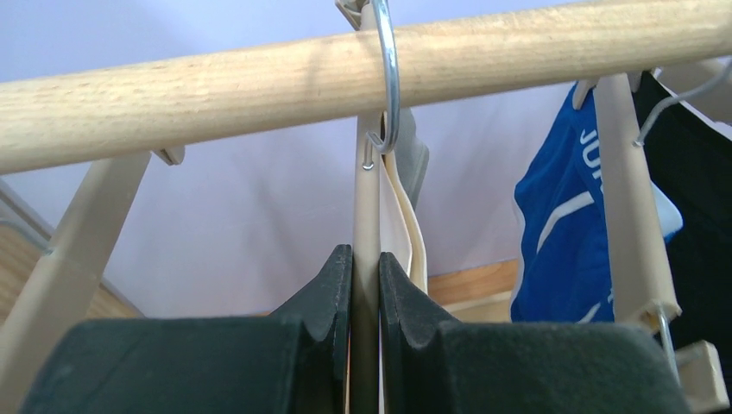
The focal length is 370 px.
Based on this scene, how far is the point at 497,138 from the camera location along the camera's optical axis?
508 mm

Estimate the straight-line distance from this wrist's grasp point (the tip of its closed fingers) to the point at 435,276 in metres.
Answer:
0.594

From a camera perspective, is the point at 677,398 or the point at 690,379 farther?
the point at 690,379

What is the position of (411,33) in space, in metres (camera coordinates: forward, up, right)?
(0.123, 0.059, 0.013)

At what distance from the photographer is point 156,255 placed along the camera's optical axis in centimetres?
53.0

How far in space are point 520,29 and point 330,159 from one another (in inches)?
14.23

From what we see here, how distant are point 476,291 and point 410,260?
568 millimetres

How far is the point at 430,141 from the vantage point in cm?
48.7

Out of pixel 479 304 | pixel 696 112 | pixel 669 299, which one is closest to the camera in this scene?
pixel 669 299

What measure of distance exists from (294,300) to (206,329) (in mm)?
61

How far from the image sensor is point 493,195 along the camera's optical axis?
0.588 metres

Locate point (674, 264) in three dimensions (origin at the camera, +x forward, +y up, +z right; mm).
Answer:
(291, -42, 239)

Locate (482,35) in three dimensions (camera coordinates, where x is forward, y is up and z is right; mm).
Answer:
(124, 59, 37)

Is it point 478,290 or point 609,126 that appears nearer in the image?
point 609,126

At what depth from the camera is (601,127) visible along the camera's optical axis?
0.231 metres

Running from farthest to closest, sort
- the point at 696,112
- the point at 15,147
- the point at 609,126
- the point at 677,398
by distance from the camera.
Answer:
the point at 696,112, the point at 609,126, the point at 15,147, the point at 677,398

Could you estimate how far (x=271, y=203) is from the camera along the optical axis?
502 millimetres

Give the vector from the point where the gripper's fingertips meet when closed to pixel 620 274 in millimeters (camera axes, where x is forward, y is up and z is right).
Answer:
(15, -10, 111)

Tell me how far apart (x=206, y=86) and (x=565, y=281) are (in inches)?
11.19

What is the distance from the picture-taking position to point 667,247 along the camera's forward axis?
29.5 cm

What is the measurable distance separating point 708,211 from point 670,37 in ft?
0.687

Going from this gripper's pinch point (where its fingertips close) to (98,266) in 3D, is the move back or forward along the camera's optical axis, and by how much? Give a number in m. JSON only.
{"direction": "forward", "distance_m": 0.031}

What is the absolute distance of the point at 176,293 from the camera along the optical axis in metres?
0.601

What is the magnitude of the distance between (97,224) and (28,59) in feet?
0.916

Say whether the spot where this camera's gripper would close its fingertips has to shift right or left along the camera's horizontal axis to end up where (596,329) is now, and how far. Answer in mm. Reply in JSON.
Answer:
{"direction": "right", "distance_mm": 22}

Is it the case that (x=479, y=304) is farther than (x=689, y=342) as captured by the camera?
Yes

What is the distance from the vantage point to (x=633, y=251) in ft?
0.528
